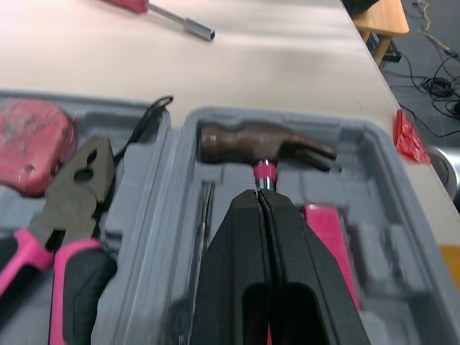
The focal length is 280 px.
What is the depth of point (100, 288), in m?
0.111
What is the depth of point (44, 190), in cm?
14.2
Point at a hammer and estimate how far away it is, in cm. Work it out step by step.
Position in the image: (257, 145)
Edge pixels: (201, 157), (336, 157)
Apparent span = 336 - 201 = 135 px
Real span ≈ 7.7 cm
Depth = focal length * real span / apparent span = 280 * 7.7 / 135 = 16.0 cm
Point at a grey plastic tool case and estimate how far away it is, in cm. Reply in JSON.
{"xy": [410, 298], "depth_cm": 12.4}
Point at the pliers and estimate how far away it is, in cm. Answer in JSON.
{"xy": [61, 233], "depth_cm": 12.4}
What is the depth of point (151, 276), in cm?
11.4
